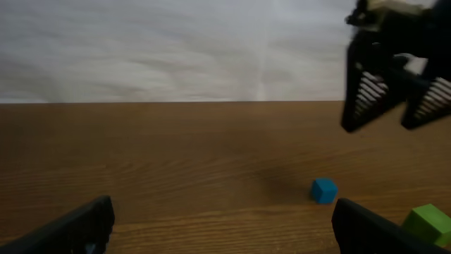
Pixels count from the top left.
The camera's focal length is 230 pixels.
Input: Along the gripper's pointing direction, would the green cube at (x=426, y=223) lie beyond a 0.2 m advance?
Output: Nope
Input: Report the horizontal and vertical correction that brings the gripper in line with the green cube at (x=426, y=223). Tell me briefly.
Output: 0.192 m right and 0.105 m down, then it's aligned.
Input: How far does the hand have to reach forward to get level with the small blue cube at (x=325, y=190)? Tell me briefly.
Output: 0.198 m forward.
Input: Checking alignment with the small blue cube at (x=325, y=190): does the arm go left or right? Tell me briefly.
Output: For the small blue cube at (x=325, y=190), it's right.
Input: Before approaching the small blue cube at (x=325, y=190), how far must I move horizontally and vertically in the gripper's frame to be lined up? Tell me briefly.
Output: Move 0.142 m right and 0.158 m down.
